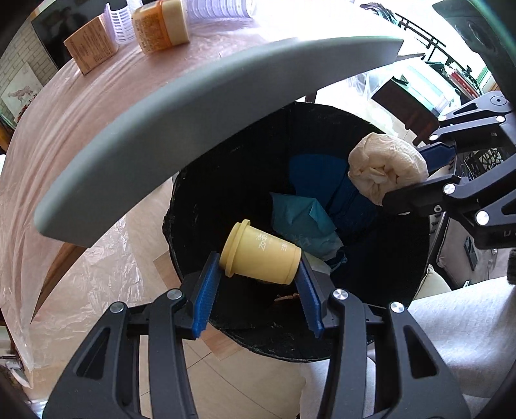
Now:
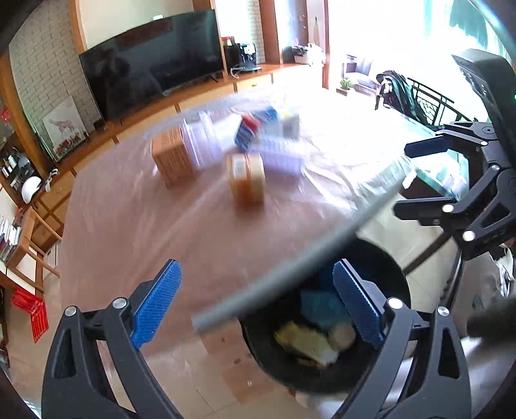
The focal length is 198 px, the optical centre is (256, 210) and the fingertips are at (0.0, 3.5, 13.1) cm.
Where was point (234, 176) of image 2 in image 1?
[141, 11]
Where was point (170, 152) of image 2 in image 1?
[84, 32]
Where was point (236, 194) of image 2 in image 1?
[145, 34]
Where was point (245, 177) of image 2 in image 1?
[156, 7]
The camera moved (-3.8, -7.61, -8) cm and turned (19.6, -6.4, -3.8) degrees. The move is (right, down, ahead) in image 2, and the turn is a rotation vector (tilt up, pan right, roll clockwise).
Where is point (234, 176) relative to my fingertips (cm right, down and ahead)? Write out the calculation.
Same point in image 1: (141, 11)
Lens distortion: too large to triangulate
Estimated depth ≈ 19.1 cm
Right of the camera = (x - centre x) * depth / focal length = (234 - 256) * 19.1 / 198 = -2.1 cm
Down from the camera = (y - centre y) * depth / focal length = (176 - 210) * 19.1 / 198 = -3.3 cm
Offset = (right, down, depth) - fingertips = (-2.1, -3.3, 19.1) - (0.0, 3.5, 13.1) = (-2.1, -6.8, 6.0) cm
Would the fingertips close on that exact spot? no
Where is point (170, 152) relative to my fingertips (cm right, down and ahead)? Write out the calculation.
Same point in image 1: (84, 32)
Lens distortion: too large to triangulate
Estimated depth ≈ 22.1 cm
Right of the camera ≈ -10.6 cm
Down from the camera ≈ -7.1 cm
Offset = (right, down, depth) - fingertips = (-10.6, -7.1, 22.1) - (0.0, 3.5, 13.1) = (-10.6, -10.6, 9.0) cm
Would the fingertips close on that exact spot? no
